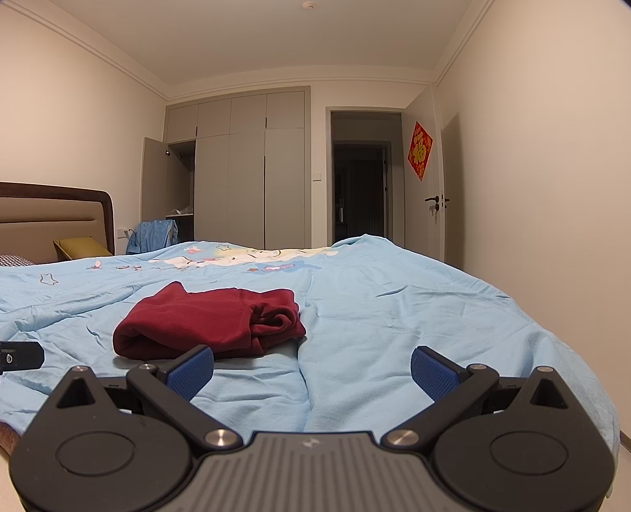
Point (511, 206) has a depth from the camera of 1.81 metres.
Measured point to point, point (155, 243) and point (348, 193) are 3.02 metres apart.
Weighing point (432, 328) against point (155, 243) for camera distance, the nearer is point (432, 328).
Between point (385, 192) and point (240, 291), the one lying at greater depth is point (385, 192).
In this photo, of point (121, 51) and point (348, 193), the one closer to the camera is point (121, 51).
